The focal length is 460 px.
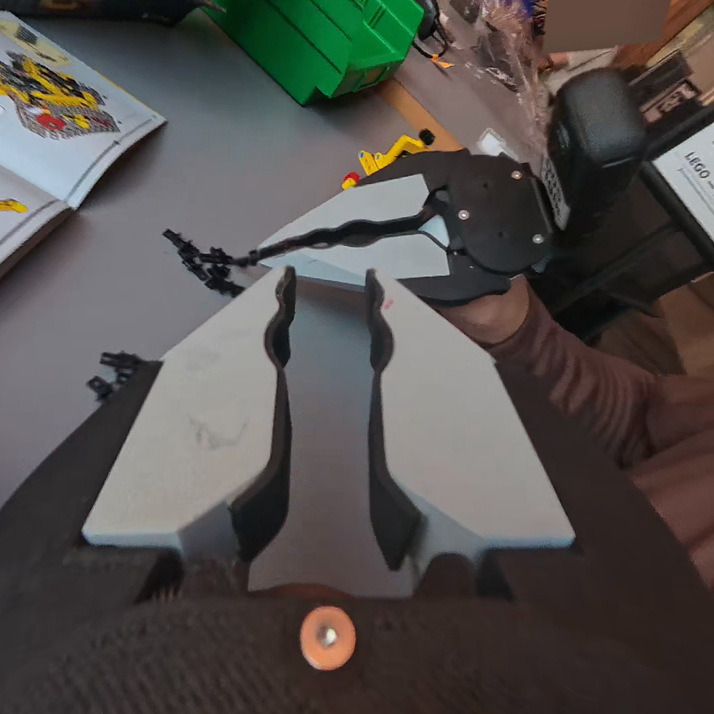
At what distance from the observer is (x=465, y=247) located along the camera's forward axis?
24.8cm

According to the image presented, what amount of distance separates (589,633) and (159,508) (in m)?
0.06

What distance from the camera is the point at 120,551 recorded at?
0.06m

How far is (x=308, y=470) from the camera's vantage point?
230mm

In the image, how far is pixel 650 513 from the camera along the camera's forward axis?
71 mm

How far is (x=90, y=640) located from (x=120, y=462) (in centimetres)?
2.7

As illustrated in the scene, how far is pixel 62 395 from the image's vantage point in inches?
6.89

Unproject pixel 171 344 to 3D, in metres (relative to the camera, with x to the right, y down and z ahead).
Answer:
(-0.089, -0.007, 0.215)

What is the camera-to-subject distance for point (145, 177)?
0.834ft

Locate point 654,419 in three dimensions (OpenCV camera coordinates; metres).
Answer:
(0.245, 0.048, 0.408)

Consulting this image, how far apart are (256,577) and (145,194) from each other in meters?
0.20

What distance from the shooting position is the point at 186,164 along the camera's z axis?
28.1cm

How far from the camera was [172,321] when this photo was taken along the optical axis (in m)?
0.22

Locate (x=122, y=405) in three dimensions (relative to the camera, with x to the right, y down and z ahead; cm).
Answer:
(-4.3, 0.8, 8.3)

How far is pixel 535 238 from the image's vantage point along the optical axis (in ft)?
0.83
